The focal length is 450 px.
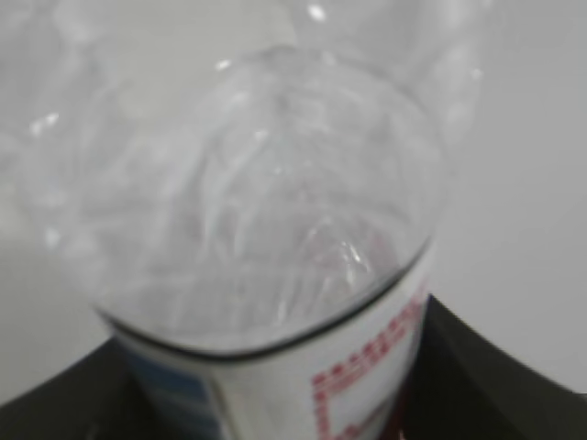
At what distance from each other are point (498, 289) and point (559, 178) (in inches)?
3.60

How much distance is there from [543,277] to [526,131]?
0.351 ft

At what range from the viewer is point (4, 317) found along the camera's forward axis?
0.590 feet

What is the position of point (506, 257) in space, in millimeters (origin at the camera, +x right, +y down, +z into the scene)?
(155, 40, 333)

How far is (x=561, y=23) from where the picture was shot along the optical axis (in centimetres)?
33.6

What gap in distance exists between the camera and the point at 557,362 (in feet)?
1.037

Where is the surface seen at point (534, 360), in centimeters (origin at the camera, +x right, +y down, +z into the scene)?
(16.9, 11.1, 32.1)

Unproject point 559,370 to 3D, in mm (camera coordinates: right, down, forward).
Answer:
(184, 116, 315)

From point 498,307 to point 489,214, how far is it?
6.9cm

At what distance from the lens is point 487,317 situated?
333mm

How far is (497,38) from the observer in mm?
348

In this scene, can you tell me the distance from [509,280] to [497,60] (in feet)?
0.544

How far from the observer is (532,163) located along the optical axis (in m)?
0.334

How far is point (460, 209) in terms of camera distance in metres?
0.346

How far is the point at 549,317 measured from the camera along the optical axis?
32.1cm

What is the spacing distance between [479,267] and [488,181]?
0.065m

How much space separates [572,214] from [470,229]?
68 mm

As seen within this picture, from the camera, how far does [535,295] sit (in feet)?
1.067
